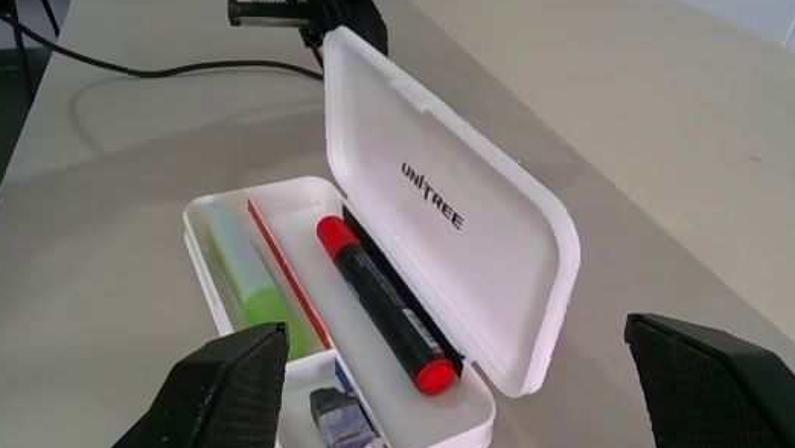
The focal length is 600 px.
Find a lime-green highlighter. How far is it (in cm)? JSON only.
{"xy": [259, 299], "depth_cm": 28.4}
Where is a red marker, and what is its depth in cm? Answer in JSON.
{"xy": [422, 357], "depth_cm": 26.3}
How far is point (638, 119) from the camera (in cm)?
53.0
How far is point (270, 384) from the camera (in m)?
0.093
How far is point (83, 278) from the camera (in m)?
0.314
